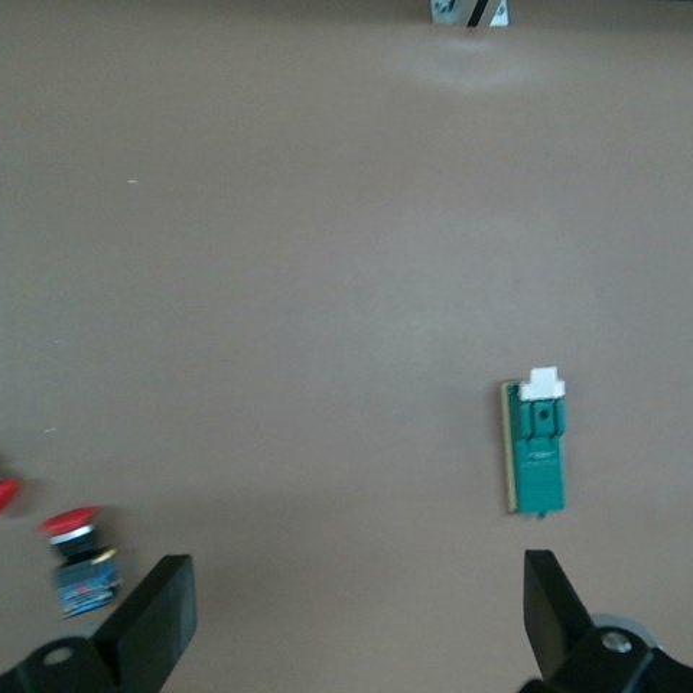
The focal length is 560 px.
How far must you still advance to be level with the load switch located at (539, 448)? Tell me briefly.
Approximately 33.6 cm.

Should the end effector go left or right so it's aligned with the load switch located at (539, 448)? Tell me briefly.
I'm going with right.

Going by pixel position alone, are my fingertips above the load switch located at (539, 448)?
No.

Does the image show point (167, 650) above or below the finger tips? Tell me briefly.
Point (167, 650) appears below the finger tips in the image.

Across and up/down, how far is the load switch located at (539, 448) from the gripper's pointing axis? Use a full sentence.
The gripper should go 13.7 cm to the right and 5.3 cm down.

